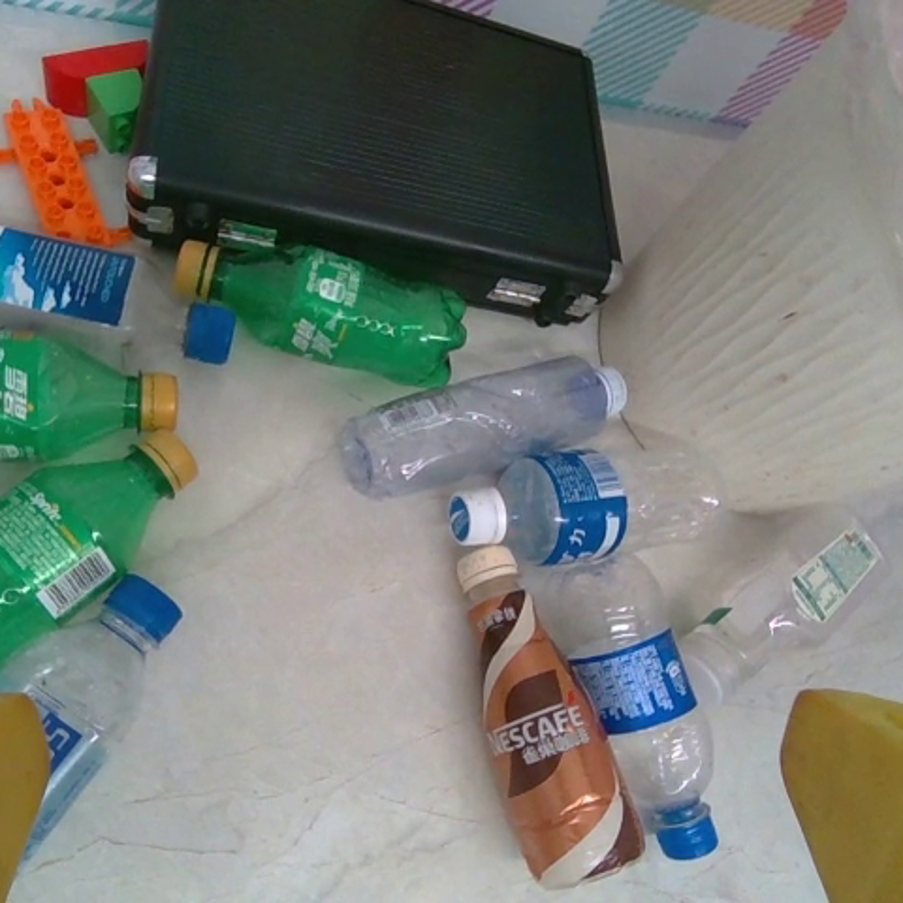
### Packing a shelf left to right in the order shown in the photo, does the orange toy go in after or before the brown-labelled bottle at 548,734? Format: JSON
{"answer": "before"}

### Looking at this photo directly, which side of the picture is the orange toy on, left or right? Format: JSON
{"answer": "left"}

